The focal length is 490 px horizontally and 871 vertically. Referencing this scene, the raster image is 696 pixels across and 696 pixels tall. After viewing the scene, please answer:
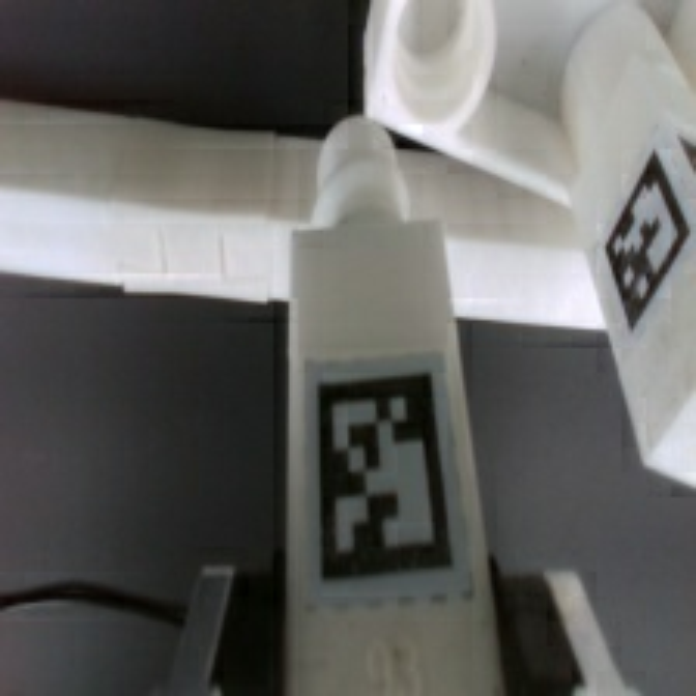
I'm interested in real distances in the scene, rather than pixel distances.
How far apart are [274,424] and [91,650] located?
0.191 meters

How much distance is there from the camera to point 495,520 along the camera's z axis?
0.283 meters

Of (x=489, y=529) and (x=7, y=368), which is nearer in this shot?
(x=7, y=368)

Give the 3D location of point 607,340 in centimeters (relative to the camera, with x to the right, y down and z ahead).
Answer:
(11.8, -0.1, 22.9)

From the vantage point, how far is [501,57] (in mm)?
171

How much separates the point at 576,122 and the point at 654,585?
22.3cm

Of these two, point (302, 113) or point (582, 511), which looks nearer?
point (302, 113)

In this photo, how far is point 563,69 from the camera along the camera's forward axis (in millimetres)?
174

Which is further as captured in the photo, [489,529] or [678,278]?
[489,529]

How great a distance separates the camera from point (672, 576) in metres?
0.304

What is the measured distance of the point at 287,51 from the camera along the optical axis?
0.561 ft

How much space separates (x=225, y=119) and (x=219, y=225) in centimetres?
3.0

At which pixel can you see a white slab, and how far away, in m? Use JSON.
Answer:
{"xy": [141, 203], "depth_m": 0.163}

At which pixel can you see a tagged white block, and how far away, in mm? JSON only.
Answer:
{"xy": [632, 250], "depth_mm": 133}

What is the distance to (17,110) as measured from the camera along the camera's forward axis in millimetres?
171

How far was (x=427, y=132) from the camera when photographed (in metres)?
0.153

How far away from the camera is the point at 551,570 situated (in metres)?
0.304

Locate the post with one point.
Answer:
[380,374]

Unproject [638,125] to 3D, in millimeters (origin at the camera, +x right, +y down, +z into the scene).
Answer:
(79, -34, 137)

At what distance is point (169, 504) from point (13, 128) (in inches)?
5.51
